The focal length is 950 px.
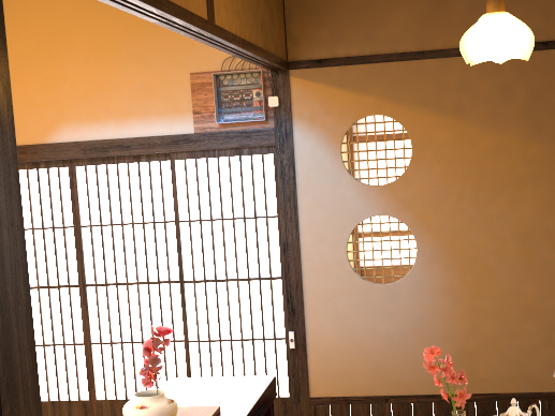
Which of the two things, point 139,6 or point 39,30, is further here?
point 39,30

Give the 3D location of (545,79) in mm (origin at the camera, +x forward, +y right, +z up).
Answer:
(5471, 1538, 733)

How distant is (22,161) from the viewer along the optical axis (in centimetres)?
604

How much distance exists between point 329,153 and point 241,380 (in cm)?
194

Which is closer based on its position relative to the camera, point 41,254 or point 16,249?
point 16,249

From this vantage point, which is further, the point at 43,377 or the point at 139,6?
the point at 43,377

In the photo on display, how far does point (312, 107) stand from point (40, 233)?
3567 millimetres

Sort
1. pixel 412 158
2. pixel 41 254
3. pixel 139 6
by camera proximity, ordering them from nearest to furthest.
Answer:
pixel 139 6
pixel 412 158
pixel 41 254

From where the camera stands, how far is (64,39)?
5942 mm

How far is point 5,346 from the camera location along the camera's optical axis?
1912 mm

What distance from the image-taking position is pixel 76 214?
6059 mm

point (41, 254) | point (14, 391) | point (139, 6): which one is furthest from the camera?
point (41, 254)

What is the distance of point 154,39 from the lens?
19.2 ft

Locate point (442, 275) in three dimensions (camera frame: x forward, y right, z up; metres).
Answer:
(5.65, 0.99, -0.40)

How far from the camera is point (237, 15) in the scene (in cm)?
438

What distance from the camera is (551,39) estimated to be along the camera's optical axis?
5.45 metres

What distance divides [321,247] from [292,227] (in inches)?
8.3

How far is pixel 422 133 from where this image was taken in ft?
18.4

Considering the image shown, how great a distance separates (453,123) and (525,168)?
49cm

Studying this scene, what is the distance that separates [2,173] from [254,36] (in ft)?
9.67

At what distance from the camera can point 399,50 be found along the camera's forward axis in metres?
5.60

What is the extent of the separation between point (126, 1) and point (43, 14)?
10.6 feet

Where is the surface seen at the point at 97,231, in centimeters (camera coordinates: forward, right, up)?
(815, -154, -20)
